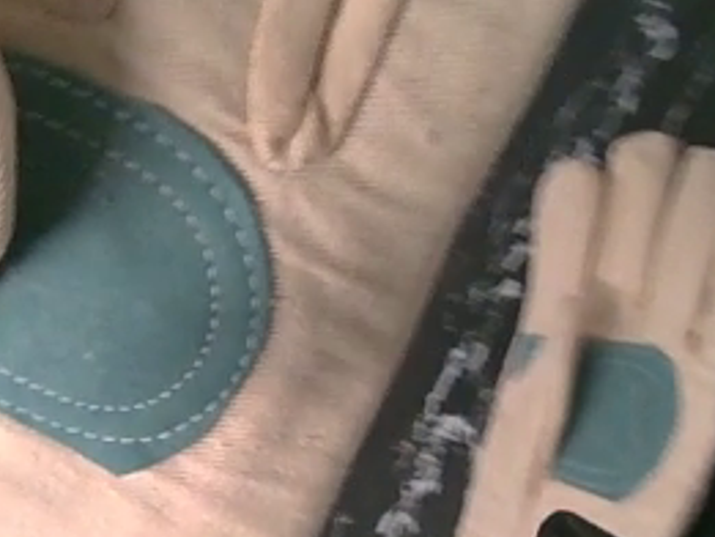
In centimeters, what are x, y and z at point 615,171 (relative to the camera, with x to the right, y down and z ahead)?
(11.8, -4.4, 51.8)

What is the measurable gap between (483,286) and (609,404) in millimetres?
141

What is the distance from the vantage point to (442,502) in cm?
56.1

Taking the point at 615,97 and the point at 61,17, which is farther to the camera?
the point at 615,97

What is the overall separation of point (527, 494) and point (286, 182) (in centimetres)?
36.5

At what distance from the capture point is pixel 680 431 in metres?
0.44

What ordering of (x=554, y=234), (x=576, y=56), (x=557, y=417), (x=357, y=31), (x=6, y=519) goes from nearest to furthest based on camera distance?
(x=357, y=31)
(x=6, y=519)
(x=557, y=417)
(x=554, y=234)
(x=576, y=56)

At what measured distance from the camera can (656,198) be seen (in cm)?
49.3

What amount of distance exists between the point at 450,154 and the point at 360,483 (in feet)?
1.63

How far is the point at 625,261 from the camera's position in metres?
0.49

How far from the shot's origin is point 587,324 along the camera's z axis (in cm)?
48.8

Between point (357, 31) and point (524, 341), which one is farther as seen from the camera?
point (524, 341)

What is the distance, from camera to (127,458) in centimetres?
17.8

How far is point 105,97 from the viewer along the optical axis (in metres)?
0.15

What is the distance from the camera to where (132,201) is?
15.6 centimetres

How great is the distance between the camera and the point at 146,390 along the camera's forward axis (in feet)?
0.56

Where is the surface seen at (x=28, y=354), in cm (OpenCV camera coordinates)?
(-5.4, 1.4, 17.2)

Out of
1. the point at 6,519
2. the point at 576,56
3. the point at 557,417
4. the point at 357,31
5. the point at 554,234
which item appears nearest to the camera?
the point at 357,31

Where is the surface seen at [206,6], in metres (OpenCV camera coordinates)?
(-0.020, -0.034, 0.146)

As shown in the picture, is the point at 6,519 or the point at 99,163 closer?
the point at 99,163

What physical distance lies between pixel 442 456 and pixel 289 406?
41.5 centimetres

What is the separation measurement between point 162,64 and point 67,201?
26mm

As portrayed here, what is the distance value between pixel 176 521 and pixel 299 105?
3.17 inches
